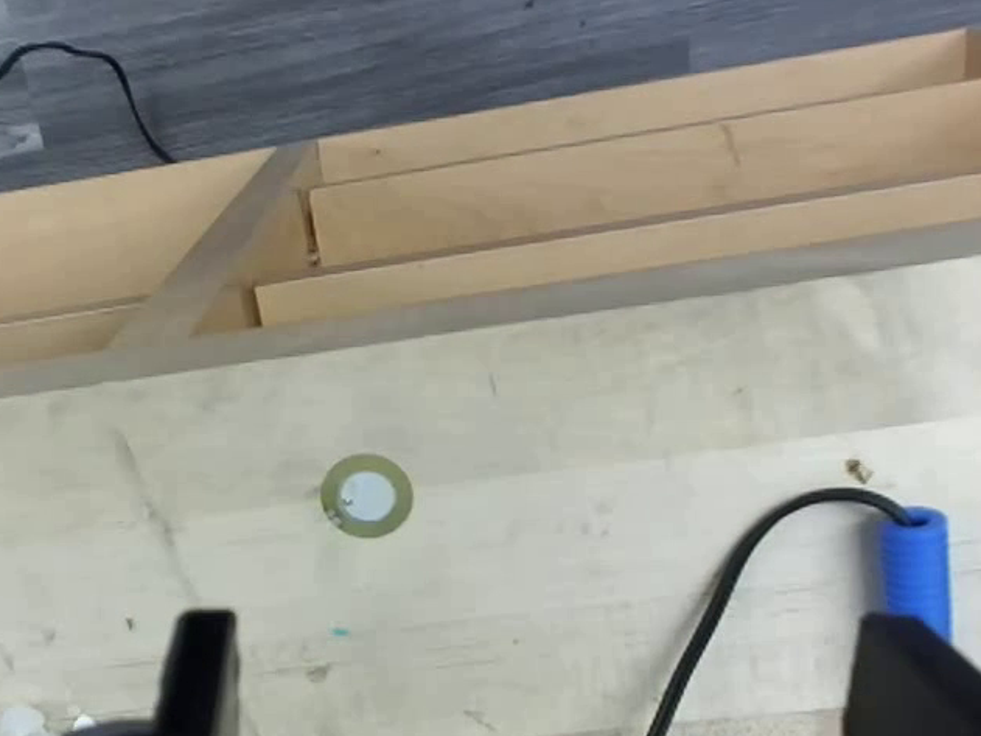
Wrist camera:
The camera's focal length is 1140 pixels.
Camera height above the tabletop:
30.5 centimetres
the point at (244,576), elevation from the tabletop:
0.0 centimetres
